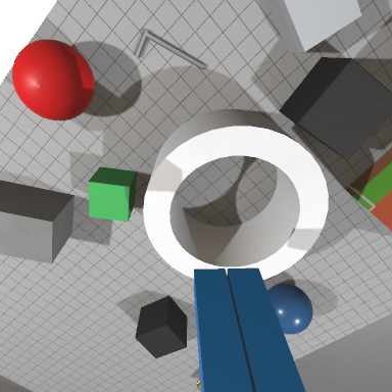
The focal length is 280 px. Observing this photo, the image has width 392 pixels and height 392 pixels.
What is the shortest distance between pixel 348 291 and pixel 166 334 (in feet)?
0.543

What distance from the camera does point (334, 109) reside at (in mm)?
152

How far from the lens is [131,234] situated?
9.08 inches

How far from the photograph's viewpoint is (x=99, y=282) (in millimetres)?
254

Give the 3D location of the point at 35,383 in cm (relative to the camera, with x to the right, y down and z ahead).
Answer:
(-19.0, 22.1, 32.4)

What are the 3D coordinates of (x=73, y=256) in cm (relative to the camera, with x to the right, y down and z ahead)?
(-10.6, 5.3, 24.0)

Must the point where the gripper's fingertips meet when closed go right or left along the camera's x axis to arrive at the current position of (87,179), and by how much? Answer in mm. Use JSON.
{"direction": "left", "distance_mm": 94}

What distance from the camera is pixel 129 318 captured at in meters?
0.275

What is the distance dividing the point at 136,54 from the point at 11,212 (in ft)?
0.417

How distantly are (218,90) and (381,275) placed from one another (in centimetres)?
21.1

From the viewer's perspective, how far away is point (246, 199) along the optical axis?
0.715 feet

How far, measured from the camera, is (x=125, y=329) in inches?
11.12

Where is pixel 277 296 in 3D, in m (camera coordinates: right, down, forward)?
(0.066, 0.081, 0.232)

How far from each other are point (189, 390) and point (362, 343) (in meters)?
0.196

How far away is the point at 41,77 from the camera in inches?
5.39

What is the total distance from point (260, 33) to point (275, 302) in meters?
0.192

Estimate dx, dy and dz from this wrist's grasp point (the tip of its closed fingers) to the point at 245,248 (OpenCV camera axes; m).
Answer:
(0.022, 0.001, 0.076)

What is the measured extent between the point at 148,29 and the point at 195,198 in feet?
0.380

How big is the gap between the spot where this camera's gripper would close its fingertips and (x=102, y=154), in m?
0.128

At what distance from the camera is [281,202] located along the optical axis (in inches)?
7.87

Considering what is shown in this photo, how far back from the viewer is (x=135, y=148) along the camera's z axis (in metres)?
0.198
